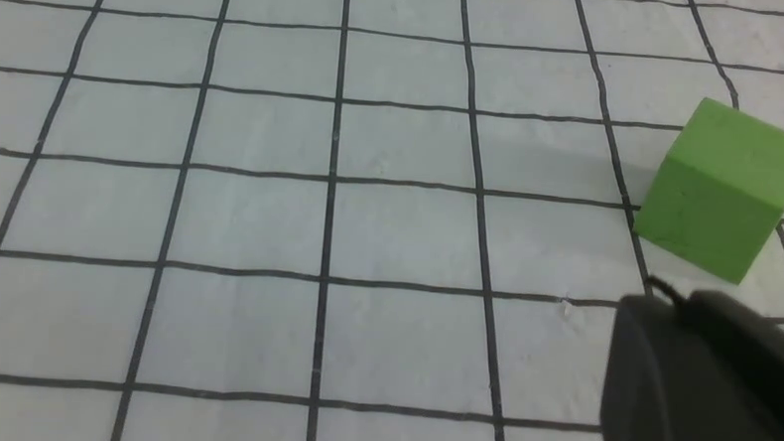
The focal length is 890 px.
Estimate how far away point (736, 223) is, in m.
0.26
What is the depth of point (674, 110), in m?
0.34
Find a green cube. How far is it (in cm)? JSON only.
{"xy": [719, 190], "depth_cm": 26.2}
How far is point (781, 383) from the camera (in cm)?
9.1
